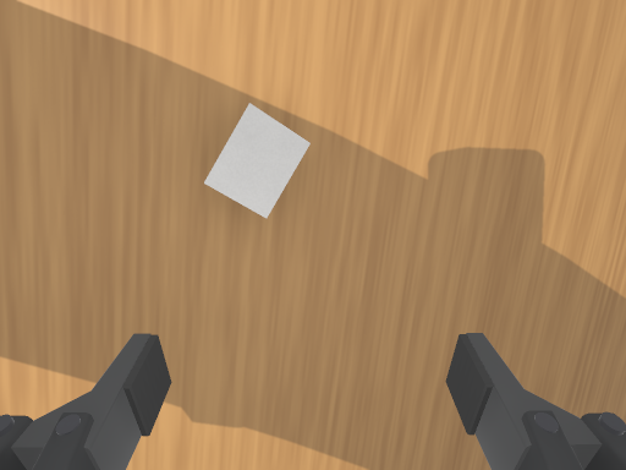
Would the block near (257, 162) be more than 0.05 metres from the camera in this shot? yes
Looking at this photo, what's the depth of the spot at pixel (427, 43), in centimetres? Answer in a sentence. The spot at pixel (427, 43) has a depth from the camera of 13.2 centimetres.
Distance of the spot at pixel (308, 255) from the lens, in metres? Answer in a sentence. Looking through the camera, the spot at pixel (308, 255) is about 0.138 metres away.
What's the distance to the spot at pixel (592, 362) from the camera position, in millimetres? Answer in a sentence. Along the camera's viewing axis, the spot at pixel (592, 362) is 185 millimetres out.
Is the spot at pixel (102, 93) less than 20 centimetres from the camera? yes
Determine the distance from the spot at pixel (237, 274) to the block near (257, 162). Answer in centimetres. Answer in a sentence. The distance of the spot at pixel (237, 274) from the block near (257, 162) is about 4.6 centimetres.
